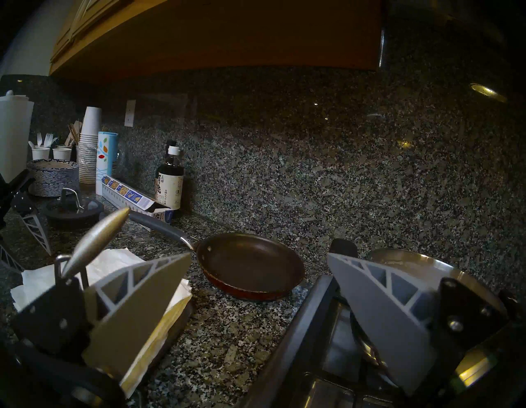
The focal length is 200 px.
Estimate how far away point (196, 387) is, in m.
0.174
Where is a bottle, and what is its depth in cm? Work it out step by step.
Pixel: (168, 174)
Endpoints: (155, 175), (183, 178)
Apparent size = sqrt((183 - 155)**2 + (178 - 175)**2) = 28 px
Actual size ~ 7.9 cm
Distance from the camera = focal length * actual size / apparent size = 200 * 7.9 / 28 = 56.4 cm
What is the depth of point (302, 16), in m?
0.272
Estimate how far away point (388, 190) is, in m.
0.391
